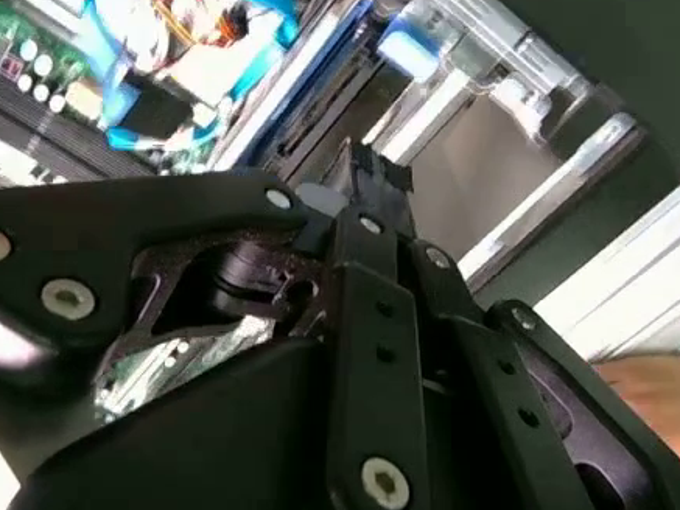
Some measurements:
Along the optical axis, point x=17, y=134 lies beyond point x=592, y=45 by 175 millimeters.
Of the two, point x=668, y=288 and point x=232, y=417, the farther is point x=668, y=288.
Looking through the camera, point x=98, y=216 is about 84 millimeters away.
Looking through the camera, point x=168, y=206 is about 95 millimeters away.
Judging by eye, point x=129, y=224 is 86 millimeters from the camera.
